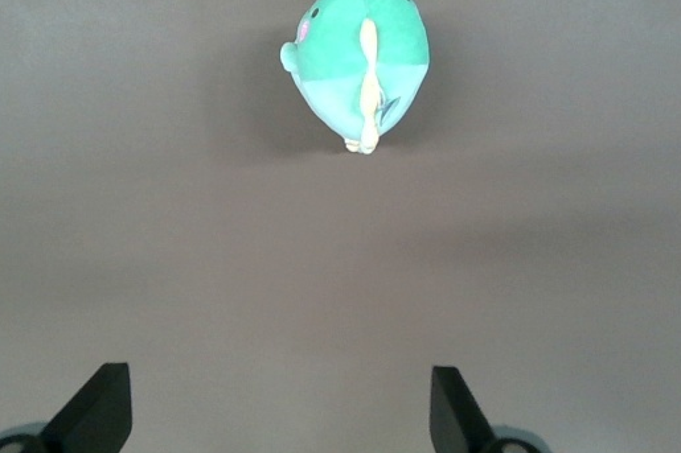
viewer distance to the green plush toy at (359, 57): 14in
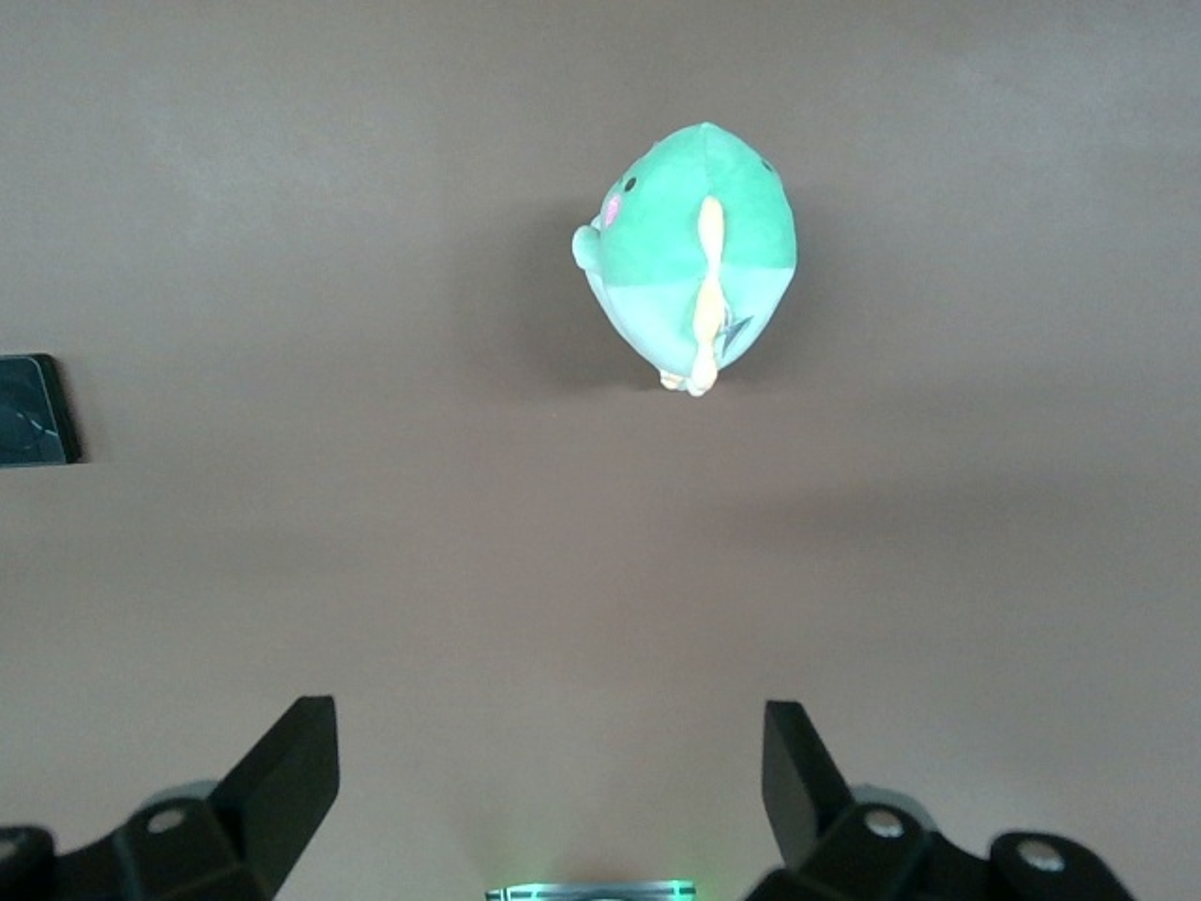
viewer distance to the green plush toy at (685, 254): 14in
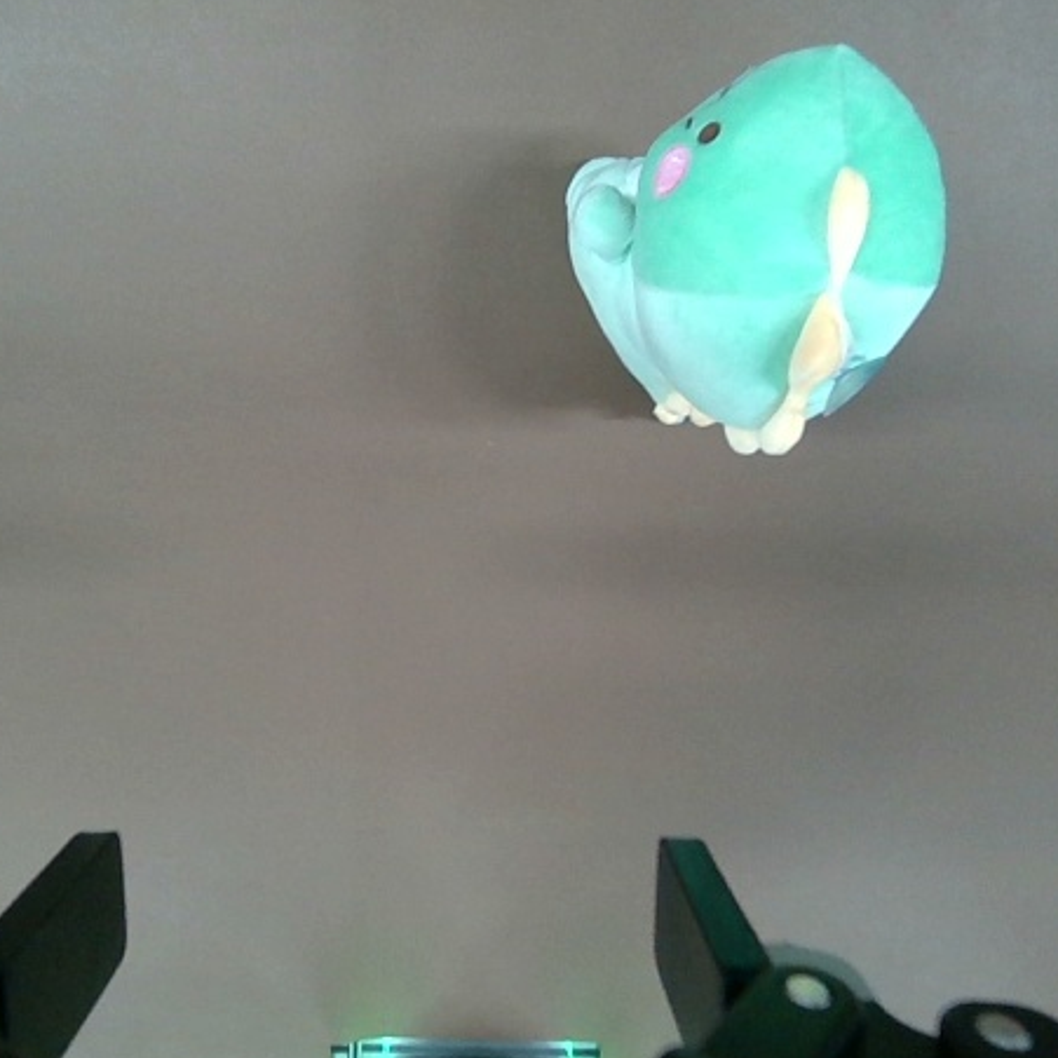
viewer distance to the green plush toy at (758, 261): 11in
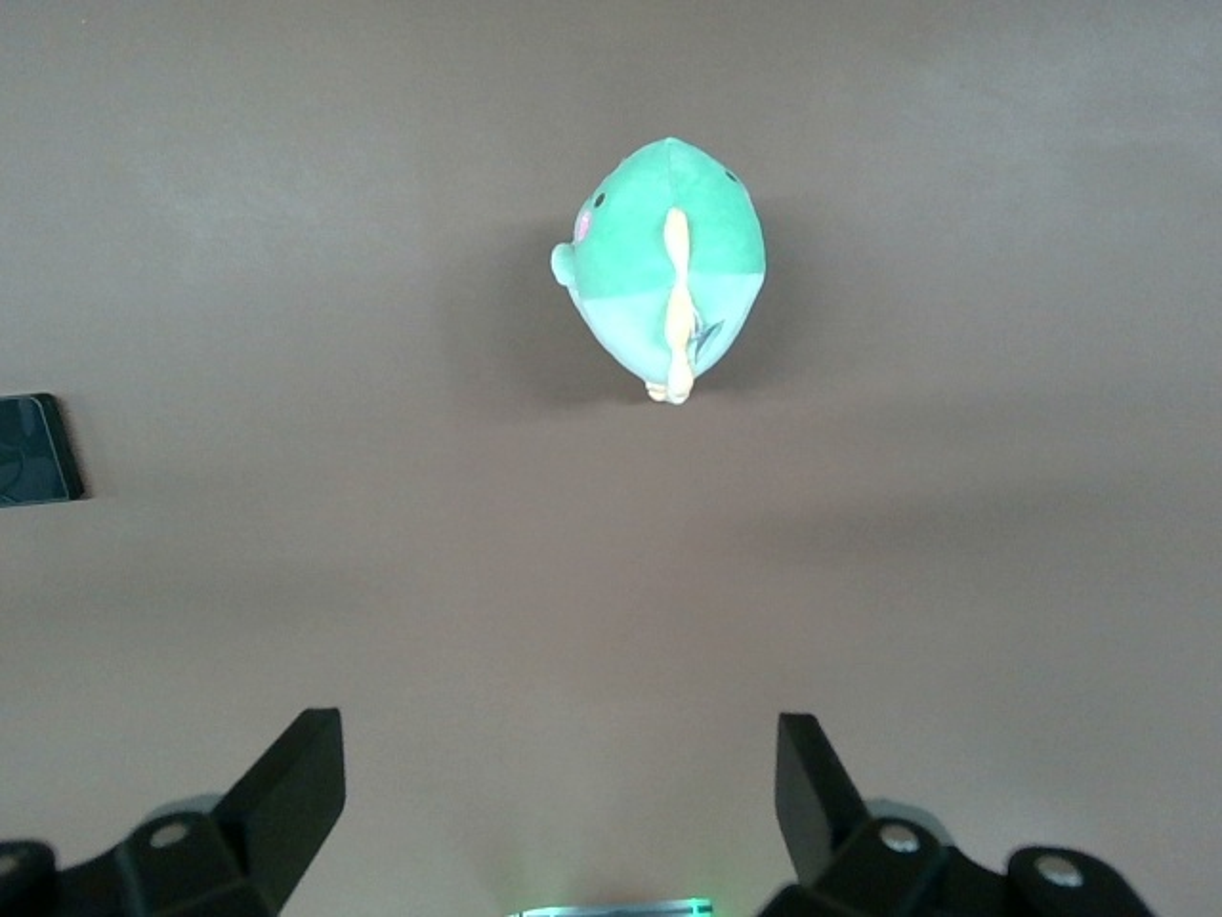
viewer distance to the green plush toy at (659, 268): 14in
